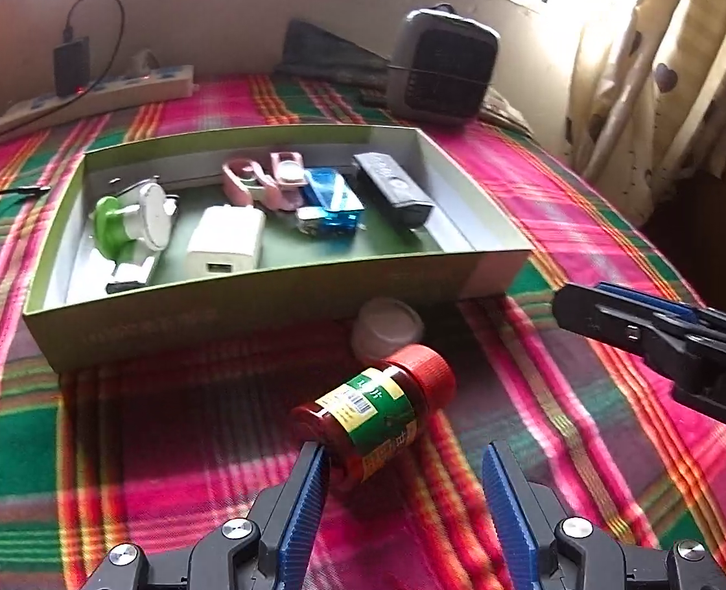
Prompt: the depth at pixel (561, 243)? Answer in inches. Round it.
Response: It's about 11 inches away.

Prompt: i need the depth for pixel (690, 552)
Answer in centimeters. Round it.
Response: Depth: 5 centimeters.

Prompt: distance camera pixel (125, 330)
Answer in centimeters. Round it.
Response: 14 centimeters, roughly.

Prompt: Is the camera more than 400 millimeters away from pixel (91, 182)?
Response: no

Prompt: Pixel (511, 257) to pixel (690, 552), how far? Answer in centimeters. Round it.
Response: approx 17 centimeters

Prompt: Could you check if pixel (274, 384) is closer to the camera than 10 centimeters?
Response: no

